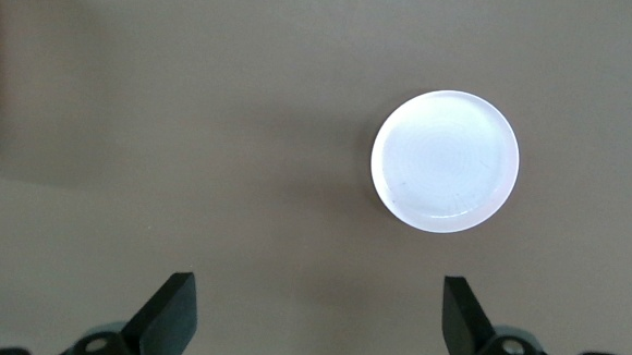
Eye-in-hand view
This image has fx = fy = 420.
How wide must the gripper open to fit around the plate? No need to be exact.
184mm
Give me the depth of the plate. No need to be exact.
542mm
